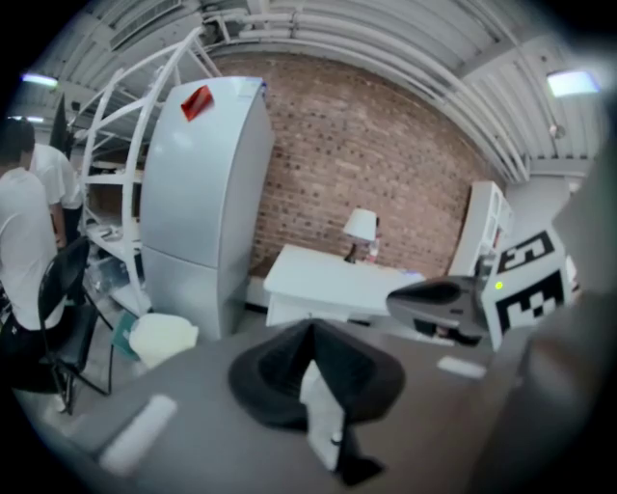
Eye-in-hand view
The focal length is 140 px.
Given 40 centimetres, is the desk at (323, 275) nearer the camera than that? no
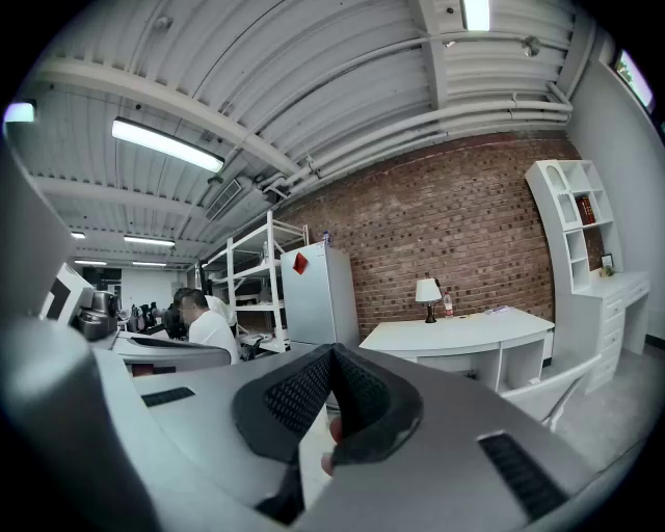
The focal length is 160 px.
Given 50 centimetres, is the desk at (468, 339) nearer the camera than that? no
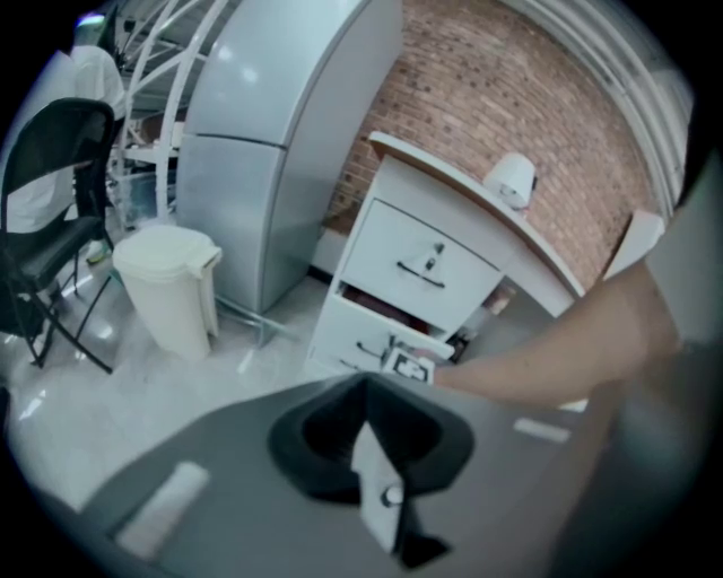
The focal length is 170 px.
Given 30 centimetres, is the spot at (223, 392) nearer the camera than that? no
